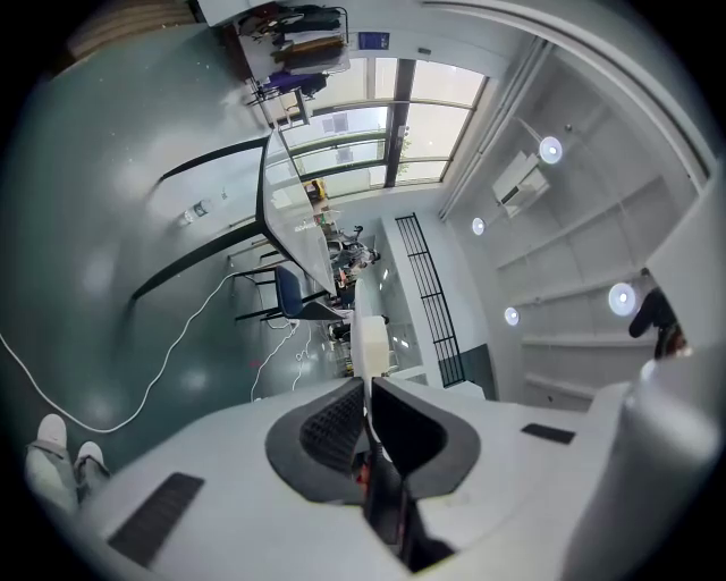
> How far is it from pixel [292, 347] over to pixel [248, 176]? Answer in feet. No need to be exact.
7 ft.
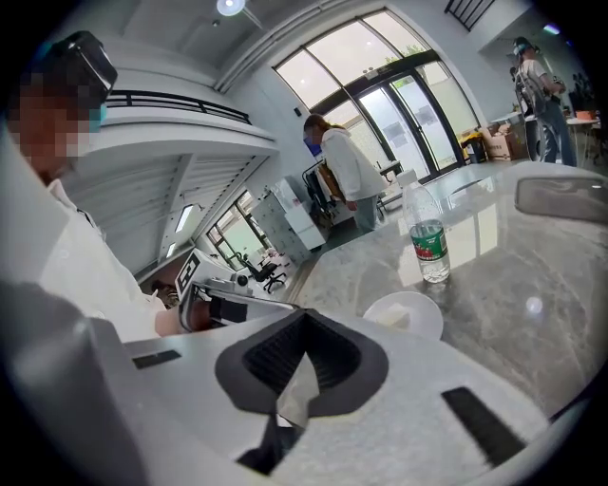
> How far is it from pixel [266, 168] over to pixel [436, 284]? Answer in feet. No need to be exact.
12 ft.
